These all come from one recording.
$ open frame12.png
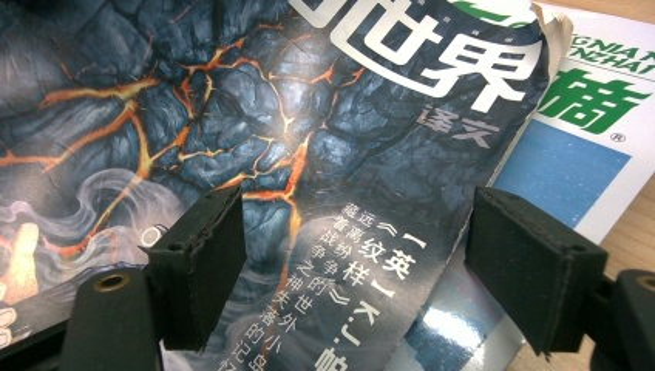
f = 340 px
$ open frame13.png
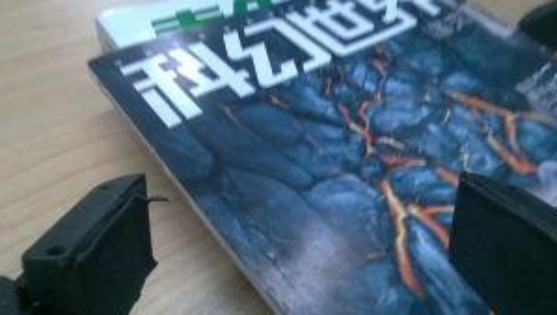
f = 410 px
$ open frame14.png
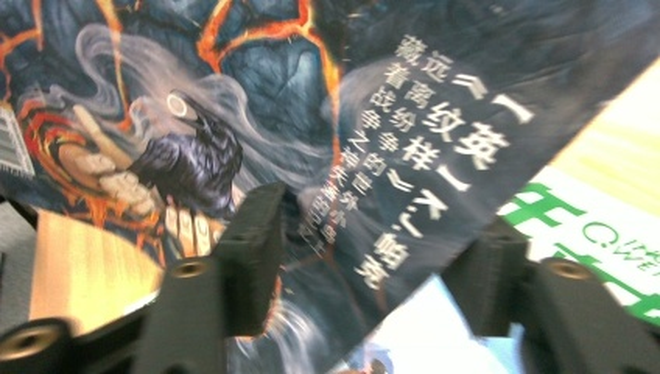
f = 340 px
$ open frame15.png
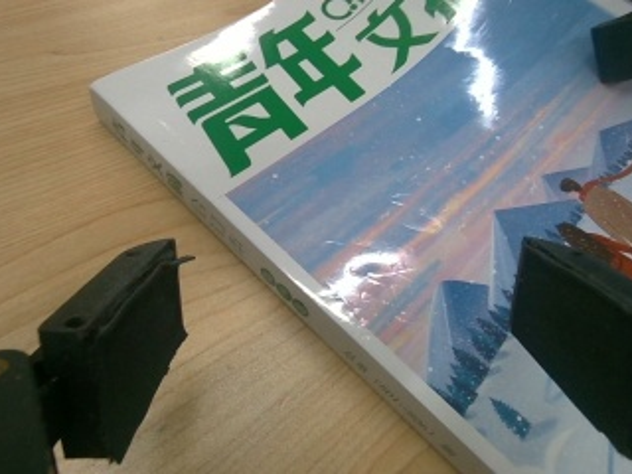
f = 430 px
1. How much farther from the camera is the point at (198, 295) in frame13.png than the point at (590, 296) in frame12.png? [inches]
2.8 in
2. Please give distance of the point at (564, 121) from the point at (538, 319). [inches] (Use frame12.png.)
3.6 in
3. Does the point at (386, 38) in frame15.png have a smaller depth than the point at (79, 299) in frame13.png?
no
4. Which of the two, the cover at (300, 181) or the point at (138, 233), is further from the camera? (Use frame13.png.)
the cover at (300, 181)
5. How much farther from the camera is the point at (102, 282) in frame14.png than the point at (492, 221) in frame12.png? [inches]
6.4 in
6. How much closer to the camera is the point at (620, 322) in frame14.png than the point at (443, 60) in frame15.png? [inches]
5.7 in
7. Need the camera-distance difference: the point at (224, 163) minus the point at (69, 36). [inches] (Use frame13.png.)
-3.2 in
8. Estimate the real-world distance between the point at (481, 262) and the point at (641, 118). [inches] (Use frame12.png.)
3.6 in
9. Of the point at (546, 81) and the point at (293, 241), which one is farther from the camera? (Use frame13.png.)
the point at (546, 81)
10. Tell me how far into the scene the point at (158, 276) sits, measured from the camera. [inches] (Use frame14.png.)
9.1 in
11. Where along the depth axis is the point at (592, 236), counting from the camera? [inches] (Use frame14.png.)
6.4 in
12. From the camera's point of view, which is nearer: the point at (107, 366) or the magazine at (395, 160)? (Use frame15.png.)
the point at (107, 366)
